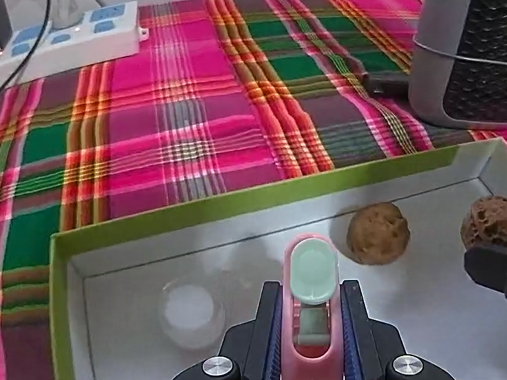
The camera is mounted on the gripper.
Operator: Would turning the camera to the left make the white power strip drift toward the edge of the frame?
Robot: No
Operator: If this photo were mirrored horizontally, would the white power strip appear to the left or right of the pale green oval lid?
Robot: Right
Operator: If someone wrongly assumed the pale green oval lid and the white power strip were equally far from the camera, would they overestimate or underestimate how big the white power strip is compared with the pale green oval lid?
Robot: Underestimate
Operator: In a nearest-first ordering of the pale green oval lid and the white power strip by distance from the camera, would placing the white power strip second be wrong or correct?
Robot: Correct
